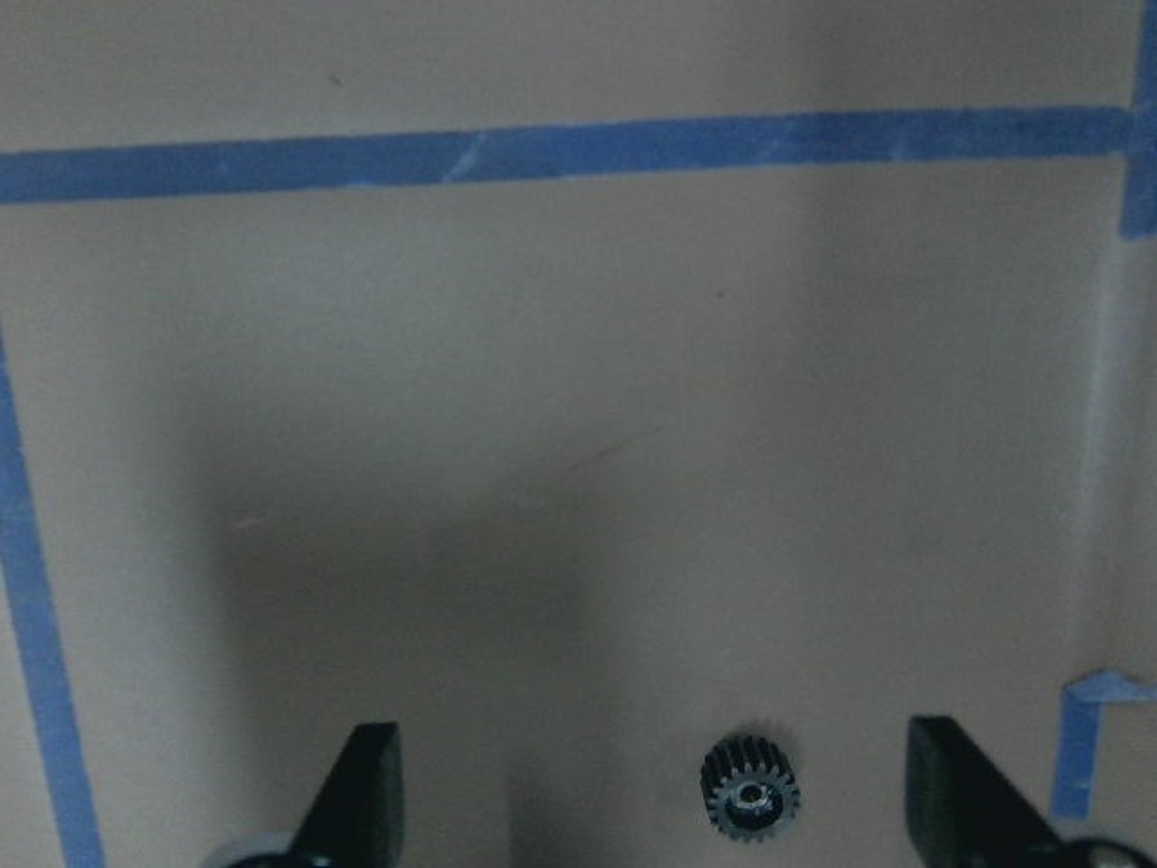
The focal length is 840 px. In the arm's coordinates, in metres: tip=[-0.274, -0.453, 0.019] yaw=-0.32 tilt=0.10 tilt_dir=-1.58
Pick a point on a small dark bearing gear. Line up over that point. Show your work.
Small dark bearing gear: at (749, 782)
Where the gripper would land: (633, 654)
Offset right in the image ~ 0.026 m
Offset up in the image ~ -0.030 m
Image right, in the arm's axes = (cos(yaw), sin(yaw)) = (cos(-0.32), sin(-0.32)) = (0.949, -0.315)
Image up, in the arm's axes = (-sin(yaw), cos(yaw)) = (0.315, 0.949)
Move = offset right * image right + offset up * image up = 0.026 * (0.949, -0.315) + (-0.030) * (0.315, 0.949) = (0.015, -0.037) m
New position = tip + move = (-0.274, -0.453) + (0.015, -0.037) = (-0.259, -0.490) m
Distance to move = sqrt(0.015**2 + (-0.037)**2) = 0.040 m
Lined up already (within 0.02 m)? 0.040 >= 0.02, so no
